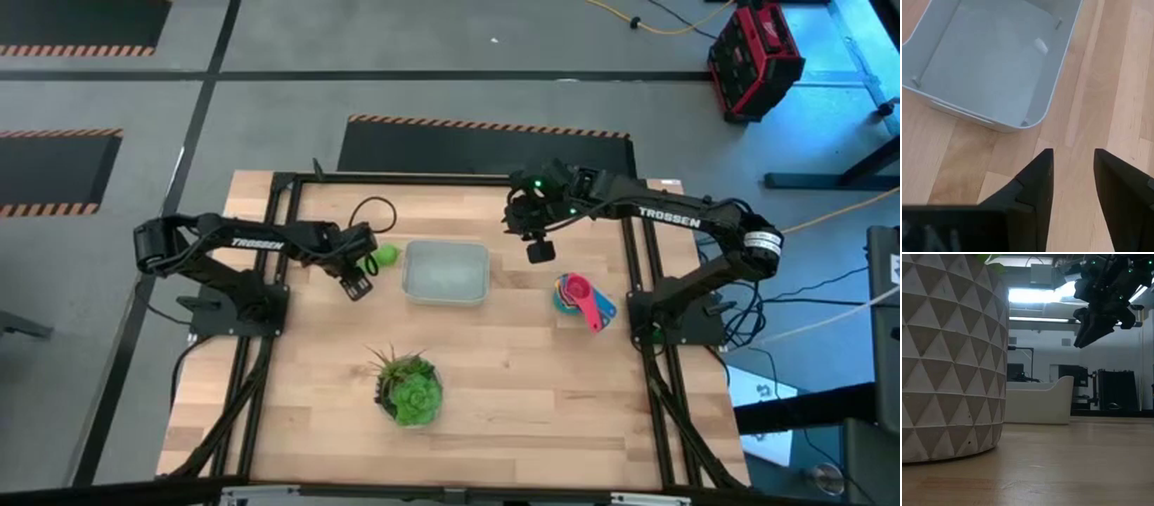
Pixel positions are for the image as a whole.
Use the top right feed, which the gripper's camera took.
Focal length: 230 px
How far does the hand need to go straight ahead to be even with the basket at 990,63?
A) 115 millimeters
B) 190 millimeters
B
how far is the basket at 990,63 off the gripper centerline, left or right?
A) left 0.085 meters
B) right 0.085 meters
A
